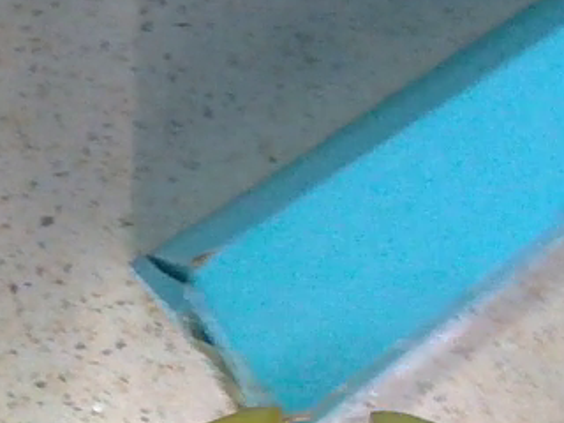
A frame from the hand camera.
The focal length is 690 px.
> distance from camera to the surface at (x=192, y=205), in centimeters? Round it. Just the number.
23
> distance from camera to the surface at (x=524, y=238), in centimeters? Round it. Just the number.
11
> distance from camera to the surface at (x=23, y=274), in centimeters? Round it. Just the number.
22
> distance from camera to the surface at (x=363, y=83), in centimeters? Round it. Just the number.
25
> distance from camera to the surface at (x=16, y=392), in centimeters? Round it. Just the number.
22
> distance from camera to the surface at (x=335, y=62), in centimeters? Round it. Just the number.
25
